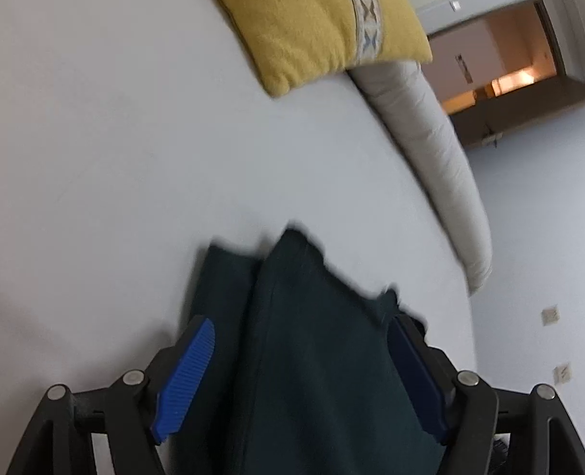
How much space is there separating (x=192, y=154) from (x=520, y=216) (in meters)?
1.973

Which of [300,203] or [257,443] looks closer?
[257,443]

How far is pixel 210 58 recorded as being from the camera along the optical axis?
0.708ft

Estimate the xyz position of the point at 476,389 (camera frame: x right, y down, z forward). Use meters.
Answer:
(0.051, 0.043, 0.062)

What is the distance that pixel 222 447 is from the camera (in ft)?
0.367

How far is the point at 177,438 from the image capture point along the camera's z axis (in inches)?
4.02

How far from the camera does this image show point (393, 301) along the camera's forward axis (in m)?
0.311

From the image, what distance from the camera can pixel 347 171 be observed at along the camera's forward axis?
362 millimetres

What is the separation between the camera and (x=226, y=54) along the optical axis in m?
0.236

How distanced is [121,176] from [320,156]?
0.749ft

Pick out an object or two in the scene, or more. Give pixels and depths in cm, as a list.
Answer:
- door [464,66]: 263.0 cm

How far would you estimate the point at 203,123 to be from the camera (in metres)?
0.189

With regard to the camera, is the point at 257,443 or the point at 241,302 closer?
the point at 257,443

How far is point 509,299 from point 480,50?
9.637 ft

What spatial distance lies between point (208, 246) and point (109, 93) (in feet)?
0.362

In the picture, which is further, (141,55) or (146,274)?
(141,55)

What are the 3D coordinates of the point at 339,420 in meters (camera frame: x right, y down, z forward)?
(0.032, 0.127, 0.174)

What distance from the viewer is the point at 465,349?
23.01 inches
